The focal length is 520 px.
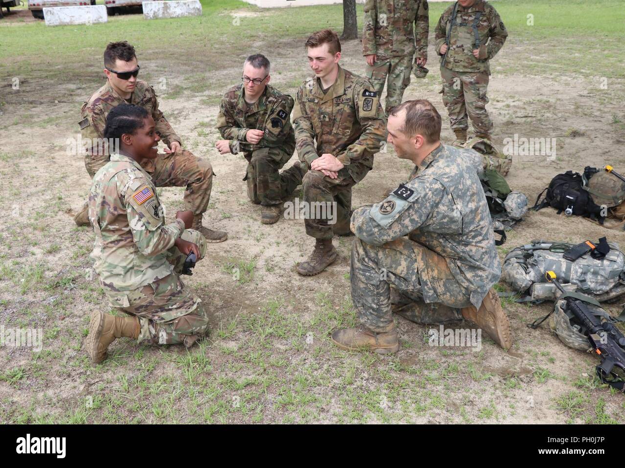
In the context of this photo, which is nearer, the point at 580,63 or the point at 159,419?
the point at 159,419

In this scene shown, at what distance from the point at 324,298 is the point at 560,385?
184cm

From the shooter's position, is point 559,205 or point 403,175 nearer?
point 559,205

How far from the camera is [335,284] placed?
456 cm

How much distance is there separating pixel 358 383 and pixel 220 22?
65.6ft

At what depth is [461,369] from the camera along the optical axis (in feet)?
11.6

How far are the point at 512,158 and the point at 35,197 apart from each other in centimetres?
613

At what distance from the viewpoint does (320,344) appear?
3.81 m

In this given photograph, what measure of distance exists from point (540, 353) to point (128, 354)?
9.58 feet

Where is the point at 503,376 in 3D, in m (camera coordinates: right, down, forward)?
(1.27, 0.95, 3.45)

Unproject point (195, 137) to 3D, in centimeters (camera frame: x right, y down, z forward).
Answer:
(-179, -148, 795)

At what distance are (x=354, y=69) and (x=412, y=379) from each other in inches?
400

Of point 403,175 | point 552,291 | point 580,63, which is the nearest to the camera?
point 552,291

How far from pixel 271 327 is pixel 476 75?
4543 mm

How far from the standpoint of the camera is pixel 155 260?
143 inches

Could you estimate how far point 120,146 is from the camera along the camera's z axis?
3.52 metres

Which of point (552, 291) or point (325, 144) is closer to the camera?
point (552, 291)

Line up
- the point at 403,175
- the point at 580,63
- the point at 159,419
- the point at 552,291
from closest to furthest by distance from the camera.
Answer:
the point at 159,419 → the point at 552,291 → the point at 403,175 → the point at 580,63

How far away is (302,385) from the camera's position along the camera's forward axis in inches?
134

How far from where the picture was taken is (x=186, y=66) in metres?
12.8

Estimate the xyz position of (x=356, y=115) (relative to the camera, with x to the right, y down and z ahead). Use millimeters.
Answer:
(415, -1113, 4885)

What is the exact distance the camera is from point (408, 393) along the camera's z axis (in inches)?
131

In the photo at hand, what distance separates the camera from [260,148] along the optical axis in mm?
5744
